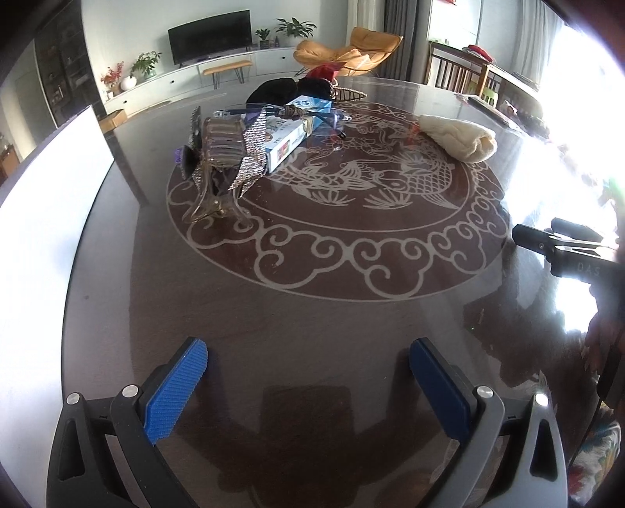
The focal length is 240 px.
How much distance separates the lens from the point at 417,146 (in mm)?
226

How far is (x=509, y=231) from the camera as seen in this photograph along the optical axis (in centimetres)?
16.1

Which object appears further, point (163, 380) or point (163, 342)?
point (163, 342)

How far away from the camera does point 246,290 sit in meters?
0.133

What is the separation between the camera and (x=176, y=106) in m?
0.340

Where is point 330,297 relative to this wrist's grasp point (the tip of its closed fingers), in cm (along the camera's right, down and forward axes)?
(1.3, -2.1, 0.0)

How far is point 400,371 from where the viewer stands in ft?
0.355

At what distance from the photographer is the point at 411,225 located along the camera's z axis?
0.523ft

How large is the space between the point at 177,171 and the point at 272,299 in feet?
0.580

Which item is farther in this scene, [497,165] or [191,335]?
[497,165]

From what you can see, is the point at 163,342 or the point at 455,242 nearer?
the point at 163,342

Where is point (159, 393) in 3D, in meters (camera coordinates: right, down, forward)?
(-0.052, 0.044, 0.066)

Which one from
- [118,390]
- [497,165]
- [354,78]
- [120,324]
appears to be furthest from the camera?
[354,78]

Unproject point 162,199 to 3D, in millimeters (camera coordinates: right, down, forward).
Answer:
(-128, -64, 179)

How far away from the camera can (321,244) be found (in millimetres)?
150

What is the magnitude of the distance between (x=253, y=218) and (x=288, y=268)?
4.9 centimetres

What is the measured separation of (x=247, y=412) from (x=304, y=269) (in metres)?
0.085

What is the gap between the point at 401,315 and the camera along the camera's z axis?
12.4 centimetres

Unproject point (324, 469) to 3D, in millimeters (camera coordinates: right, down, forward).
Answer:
(8, 92, 83)

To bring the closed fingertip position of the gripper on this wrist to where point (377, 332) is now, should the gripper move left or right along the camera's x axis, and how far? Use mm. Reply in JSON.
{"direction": "right", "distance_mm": 38}

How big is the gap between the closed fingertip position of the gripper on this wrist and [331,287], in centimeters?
3.0

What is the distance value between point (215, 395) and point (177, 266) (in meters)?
0.086

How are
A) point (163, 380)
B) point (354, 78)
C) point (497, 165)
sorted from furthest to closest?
point (354, 78), point (497, 165), point (163, 380)

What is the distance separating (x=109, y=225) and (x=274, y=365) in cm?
20.0

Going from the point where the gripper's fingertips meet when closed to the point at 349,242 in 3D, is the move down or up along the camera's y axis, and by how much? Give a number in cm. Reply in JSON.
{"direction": "up", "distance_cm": 5.4}

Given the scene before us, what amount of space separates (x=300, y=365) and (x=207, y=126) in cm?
13.9

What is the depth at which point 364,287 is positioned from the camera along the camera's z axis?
0.134m
